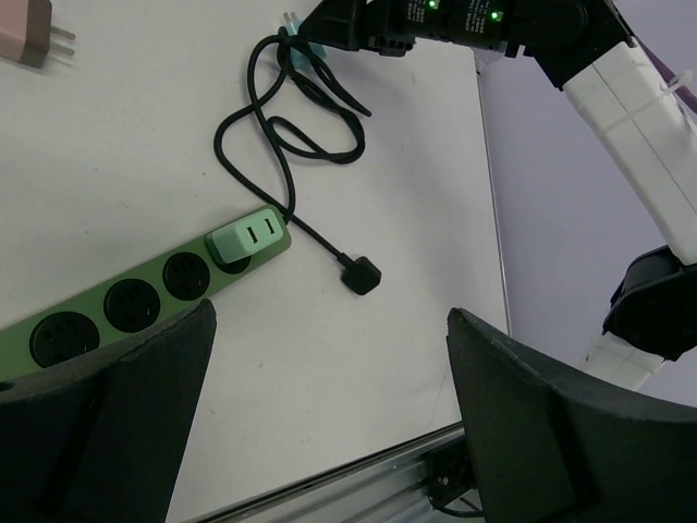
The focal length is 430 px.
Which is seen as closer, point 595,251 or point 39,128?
point 39,128

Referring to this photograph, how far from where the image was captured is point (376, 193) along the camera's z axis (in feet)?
1.815

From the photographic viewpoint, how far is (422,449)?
1.766 feet

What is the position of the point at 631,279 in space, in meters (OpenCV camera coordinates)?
(0.259, 0.014, 0.385)

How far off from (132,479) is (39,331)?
20.1 centimetres

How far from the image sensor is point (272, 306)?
408 mm

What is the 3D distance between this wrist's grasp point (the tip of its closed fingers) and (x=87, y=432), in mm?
84

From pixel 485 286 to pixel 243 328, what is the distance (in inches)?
19.31

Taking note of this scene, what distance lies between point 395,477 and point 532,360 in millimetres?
463

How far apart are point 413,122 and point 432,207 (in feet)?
0.435

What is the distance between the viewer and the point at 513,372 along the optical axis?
89 mm

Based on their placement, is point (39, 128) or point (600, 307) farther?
point (600, 307)

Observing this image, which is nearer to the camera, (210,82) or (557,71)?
(557,71)

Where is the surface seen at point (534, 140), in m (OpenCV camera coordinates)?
(0.379, -0.251, 0.857)

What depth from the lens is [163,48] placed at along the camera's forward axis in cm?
36.4

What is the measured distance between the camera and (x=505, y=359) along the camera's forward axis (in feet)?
0.313

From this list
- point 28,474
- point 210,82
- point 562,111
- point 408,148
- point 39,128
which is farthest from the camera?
point 562,111

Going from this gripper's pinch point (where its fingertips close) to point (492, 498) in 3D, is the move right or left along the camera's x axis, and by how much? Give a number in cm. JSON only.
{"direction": "right", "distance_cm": 4.1}

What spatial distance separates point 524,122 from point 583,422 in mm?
931

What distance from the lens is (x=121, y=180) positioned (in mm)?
323

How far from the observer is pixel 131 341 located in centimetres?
10.6

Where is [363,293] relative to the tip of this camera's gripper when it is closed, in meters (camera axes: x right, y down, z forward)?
(0.024, 0.016, 0.335)

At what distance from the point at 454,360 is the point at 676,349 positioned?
1.061ft

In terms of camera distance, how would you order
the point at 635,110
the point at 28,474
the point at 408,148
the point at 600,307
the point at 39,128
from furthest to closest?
the point at 600,307, the point at 408,148, the point at 635,110, the point at 39,128, the point at 28,474

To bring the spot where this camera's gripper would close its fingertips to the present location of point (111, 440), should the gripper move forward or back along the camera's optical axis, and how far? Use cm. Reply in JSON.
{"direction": "back", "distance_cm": 6.3}

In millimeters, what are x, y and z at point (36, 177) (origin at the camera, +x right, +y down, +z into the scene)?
(-208, -59, 283)

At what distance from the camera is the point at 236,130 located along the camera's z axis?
16.06 inches
